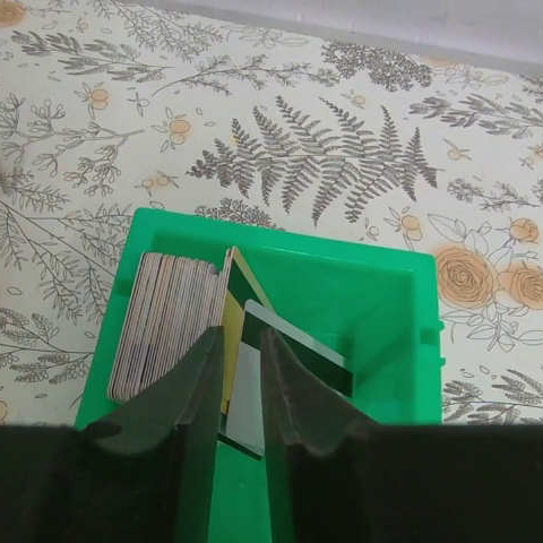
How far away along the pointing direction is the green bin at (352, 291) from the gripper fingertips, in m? 0.04m
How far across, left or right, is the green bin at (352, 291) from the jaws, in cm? 4cm right
